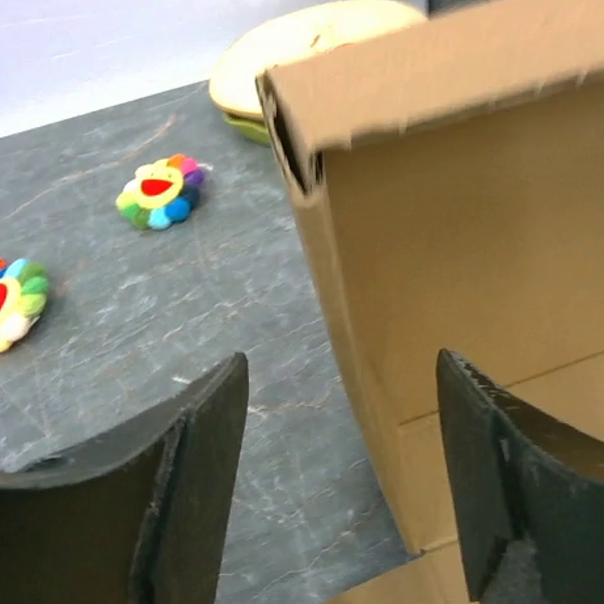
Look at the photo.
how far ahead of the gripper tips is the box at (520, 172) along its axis 6.2 centimetres
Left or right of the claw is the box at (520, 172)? right
